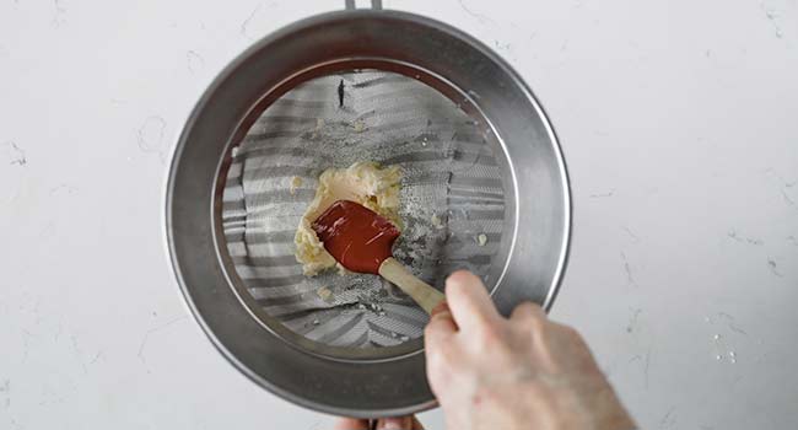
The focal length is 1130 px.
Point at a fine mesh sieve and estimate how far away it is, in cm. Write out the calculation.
Location: (382, 122)
Edges: (205, 332), (511, 70)
Apparent size = sqrt((511 - 205)^2 + (332 - 70)^2) = 403 px
Real size ≈ 22.7 cm
Distance from the camera = focal length * real size / apparent size = 1130 * 22.7 / 403 = 63.7 cm
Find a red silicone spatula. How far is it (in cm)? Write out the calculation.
Location: (370, 248)
Edges: (325, 210), (438, 304)
Apparent size = sqrt((438 - 325)^2 + (304 - 210)^2) = 147 px
Real size ≈ 8.4 cm
Distance from the camera = focal length * real size / apparent size = 1130 * 8.4 / 147 = 64.6 cm
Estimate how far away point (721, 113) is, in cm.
74.5
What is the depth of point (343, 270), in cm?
67.6
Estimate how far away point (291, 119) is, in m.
0.650
